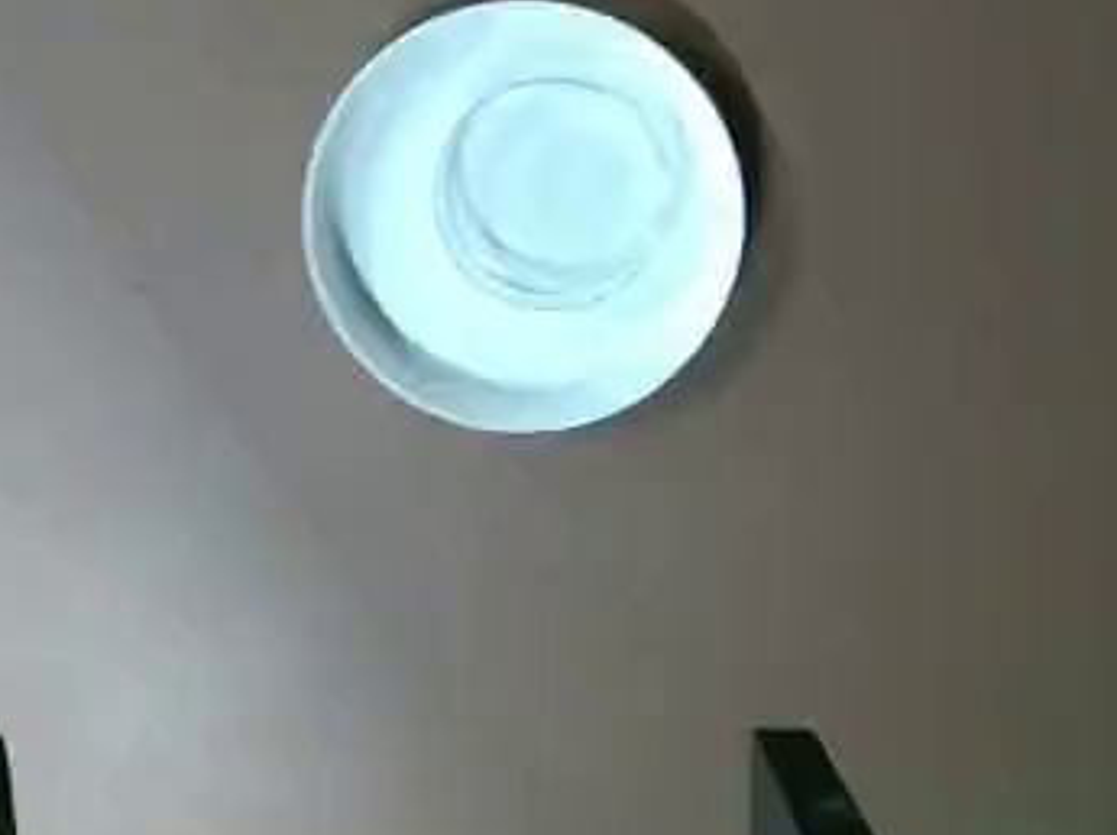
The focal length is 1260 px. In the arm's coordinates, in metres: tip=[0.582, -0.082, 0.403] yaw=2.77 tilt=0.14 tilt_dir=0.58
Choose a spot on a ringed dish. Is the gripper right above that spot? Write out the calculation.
Ringed dish: pixel (529, 211)
Where the gripper would land: (516, 226)
Gap right in the image ≈ 0.006 m
Gap up in the image ≈ 0.007 m
Image right, in the arm's axes = (cos(yaw), sin(yaw)) = (cos(2.77), sin(2.77)) = (-0.932, 0.363)
Image up, in the arm's axes = (-sin(yaw), cos(yaw)) = (-0.363, -0.932)
Move = gap right × image right + gap up × image up = 0.006 × (-0.932, 0.363) + 0.007 × (-0.363, -0.932) = (-0.008, -0.004) m
Target = tip + move = (0.582, -0.082) + (-0.008, -0.004) = (0.574, -0.086) m
Length of the move = √((-0.008)² + (-0.004)²) = 0.009 m
Lined up (within 0.02 m)? 0.009 < 0.02, so yes
